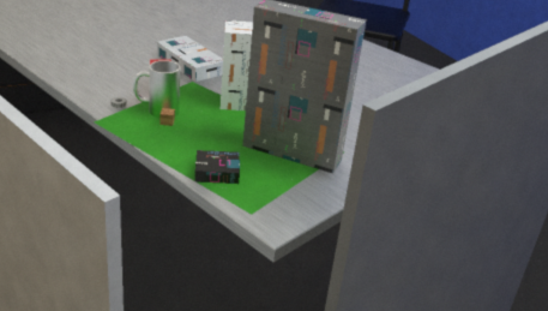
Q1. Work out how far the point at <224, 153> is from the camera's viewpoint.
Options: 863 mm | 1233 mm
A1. 1233 mm

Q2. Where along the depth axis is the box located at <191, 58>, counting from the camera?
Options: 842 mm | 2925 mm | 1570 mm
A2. 1570 mm

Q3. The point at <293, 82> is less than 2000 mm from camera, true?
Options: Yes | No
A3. Yes

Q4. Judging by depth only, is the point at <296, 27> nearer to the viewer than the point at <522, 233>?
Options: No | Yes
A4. Yes

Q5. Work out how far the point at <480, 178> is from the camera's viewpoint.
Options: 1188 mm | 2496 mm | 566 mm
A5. 1188 mm

